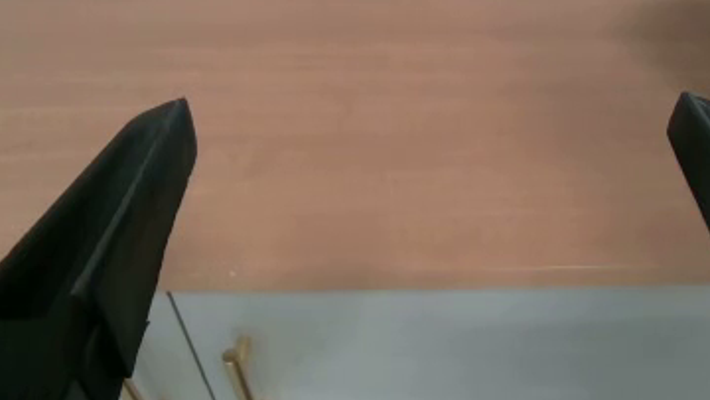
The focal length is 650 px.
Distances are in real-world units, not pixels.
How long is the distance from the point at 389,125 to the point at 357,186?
64 millimetres

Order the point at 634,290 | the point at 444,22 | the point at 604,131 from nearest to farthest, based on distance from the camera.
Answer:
the point at 634,290
the point at 604,131
the point at 444,22

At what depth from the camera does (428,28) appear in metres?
0.543

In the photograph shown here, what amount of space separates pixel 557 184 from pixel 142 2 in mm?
414

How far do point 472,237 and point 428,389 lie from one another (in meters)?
0.136

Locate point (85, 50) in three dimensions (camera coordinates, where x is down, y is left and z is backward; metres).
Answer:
(-0.125, 0.223, -0.538)

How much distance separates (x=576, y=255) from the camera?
1.209 feet

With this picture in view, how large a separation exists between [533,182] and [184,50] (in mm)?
305

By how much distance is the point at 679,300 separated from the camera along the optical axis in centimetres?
36.8

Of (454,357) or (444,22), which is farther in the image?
(444,22)

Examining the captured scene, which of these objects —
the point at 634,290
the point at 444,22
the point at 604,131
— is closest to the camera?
the point at 634,290

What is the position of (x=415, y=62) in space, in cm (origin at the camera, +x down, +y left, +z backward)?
(-11.1, -4.8, -50.9)

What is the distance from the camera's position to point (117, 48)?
1.768ft

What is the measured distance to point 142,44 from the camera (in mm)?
543

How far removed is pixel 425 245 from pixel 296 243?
2.94 inches

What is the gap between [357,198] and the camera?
0.406 metres

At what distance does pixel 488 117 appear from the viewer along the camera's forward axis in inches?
17.99

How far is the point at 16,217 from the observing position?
403mm

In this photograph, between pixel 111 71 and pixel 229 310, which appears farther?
pixel 111 71

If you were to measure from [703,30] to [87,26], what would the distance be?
20.93 inches

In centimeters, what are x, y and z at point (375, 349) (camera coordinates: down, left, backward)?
(9.4, -1.3, -41.6)

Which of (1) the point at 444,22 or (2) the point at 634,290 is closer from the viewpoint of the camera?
(2) the point at 634,290

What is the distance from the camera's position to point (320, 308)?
37.9 centimetres
